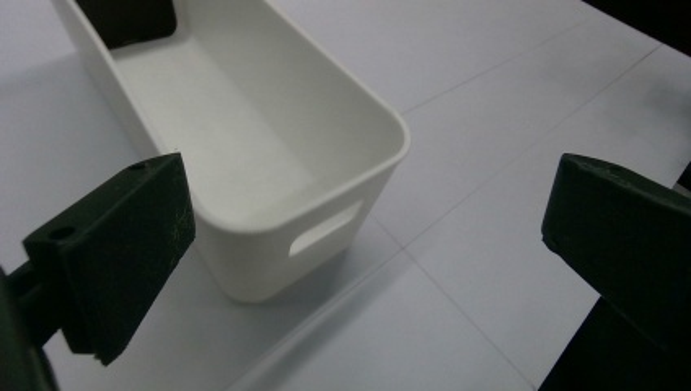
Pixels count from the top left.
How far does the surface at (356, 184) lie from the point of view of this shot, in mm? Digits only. 141
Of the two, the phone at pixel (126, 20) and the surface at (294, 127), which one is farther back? phone at pixel (126, 20)
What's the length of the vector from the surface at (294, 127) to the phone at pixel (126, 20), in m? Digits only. 0.175
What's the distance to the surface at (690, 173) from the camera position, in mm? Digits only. 347
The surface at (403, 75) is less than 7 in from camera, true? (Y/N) N
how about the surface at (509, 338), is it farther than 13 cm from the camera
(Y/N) Y
